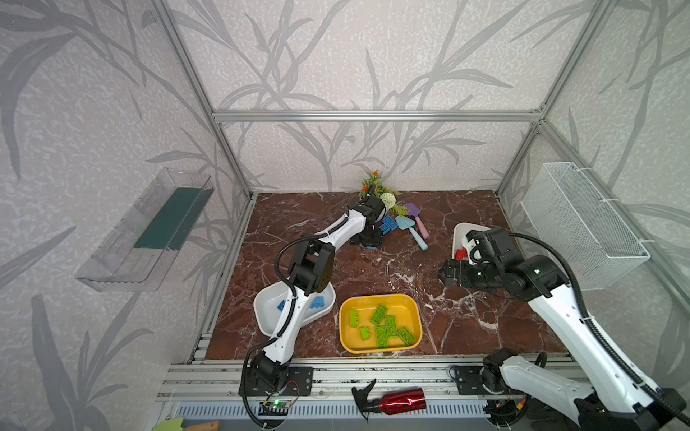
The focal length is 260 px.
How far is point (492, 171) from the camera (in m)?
1.19
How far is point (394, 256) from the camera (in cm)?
101.8
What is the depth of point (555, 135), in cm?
90.0
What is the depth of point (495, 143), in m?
1.08
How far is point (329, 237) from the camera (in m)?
0.66
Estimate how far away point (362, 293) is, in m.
0.92
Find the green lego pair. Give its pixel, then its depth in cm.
(390, 330), 81.9 cm
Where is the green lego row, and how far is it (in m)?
(365, 333), 0.810 m
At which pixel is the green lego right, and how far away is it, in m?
(378, 315), 0.852 m
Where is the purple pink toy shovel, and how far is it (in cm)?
(413, 209), 116.2 cm
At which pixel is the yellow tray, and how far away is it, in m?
(369, 323), 0.846 m
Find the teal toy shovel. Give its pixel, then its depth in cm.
(403, 223), 109.0 cm
